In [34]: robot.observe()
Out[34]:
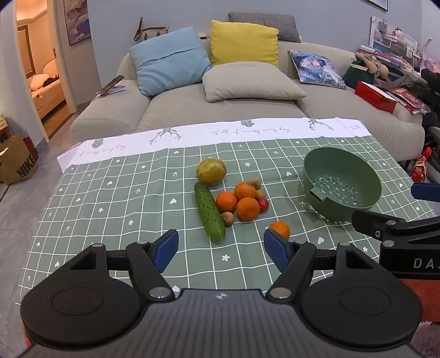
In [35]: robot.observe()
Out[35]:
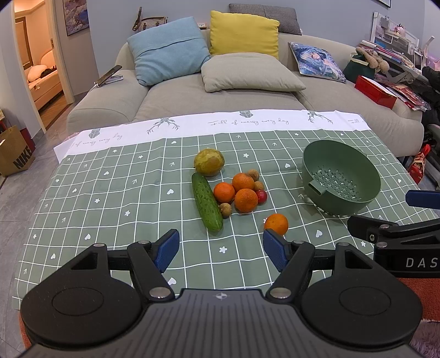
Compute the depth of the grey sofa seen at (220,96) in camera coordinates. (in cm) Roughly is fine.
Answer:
79
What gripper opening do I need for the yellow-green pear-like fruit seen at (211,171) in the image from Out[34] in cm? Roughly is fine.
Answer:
6
